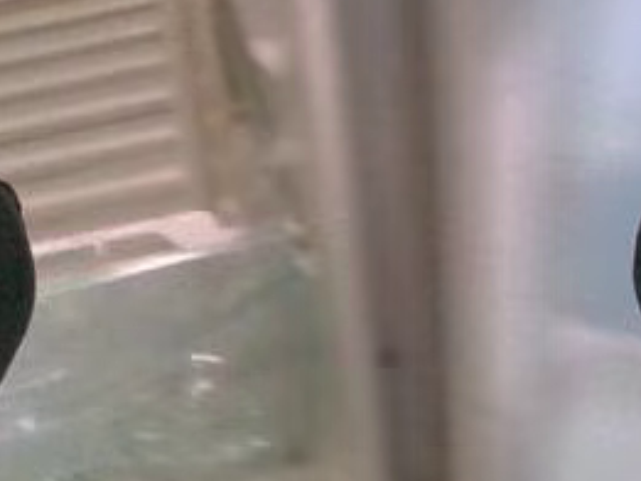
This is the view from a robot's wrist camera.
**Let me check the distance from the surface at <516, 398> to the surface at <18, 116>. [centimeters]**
35.7 centimeters.

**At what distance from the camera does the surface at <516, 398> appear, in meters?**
0.269 meters.

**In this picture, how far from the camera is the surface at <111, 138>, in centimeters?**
51.1 centimeters.

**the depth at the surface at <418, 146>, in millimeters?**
322 millimeters.

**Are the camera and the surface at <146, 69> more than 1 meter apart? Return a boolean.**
False

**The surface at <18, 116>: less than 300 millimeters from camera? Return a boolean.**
False

